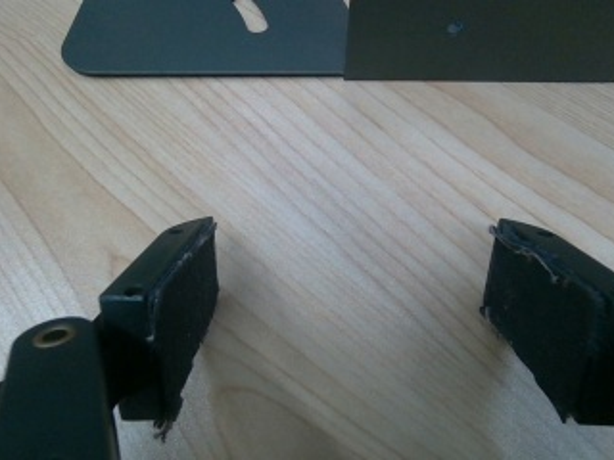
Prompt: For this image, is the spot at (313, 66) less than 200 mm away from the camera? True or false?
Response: True

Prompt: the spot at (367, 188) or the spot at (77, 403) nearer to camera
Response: The spot at (77, 403)

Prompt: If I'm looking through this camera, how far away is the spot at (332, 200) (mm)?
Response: 121 mm

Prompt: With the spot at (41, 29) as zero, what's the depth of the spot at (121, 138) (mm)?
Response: -26 mm

